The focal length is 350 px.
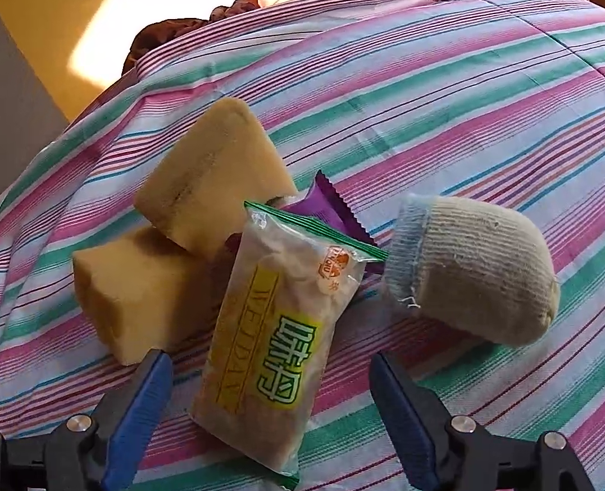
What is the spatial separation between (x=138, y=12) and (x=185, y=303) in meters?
0.77

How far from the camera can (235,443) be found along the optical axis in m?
0.12

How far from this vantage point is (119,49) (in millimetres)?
626

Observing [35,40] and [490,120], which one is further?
[35,40]

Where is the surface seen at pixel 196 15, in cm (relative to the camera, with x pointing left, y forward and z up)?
(22.7, 63.6, 53.2)

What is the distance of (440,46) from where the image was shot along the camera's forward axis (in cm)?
25.0

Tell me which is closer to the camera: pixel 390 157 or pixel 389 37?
pixel 390 157

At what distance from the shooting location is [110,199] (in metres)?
0.24

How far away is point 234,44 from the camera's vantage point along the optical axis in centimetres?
28.7

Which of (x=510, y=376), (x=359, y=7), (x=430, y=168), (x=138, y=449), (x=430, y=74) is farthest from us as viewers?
(x=359, y=7)

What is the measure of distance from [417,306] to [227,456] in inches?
4.19

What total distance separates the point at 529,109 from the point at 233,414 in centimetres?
26.5

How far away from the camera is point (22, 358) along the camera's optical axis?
183 mm

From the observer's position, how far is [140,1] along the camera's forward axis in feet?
1.86

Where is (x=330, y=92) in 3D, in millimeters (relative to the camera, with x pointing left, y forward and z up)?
(-23, 243, 116)

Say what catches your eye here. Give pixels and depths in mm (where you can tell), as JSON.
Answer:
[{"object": "clear green-edged snack bag", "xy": [278, 346]}, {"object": "rolled sock", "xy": [474, 272], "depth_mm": 115}, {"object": "purple foil packet", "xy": [328, 211], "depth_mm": 158}]

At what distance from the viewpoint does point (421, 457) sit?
0.223 ft

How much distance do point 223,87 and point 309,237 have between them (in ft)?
0.72
